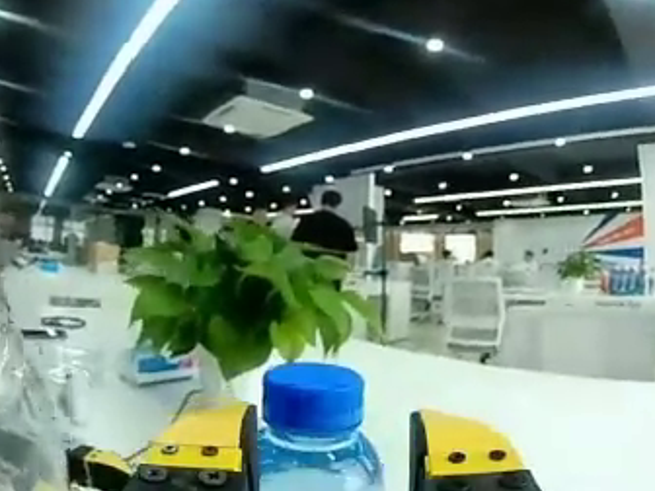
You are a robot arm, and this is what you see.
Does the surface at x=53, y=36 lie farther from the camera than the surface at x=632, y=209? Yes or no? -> No.
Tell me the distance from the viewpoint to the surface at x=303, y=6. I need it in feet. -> The surface at x=303, y=6 sits about 8.5 feet away.
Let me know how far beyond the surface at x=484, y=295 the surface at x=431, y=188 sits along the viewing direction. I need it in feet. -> My estimate is 7.7 feet.
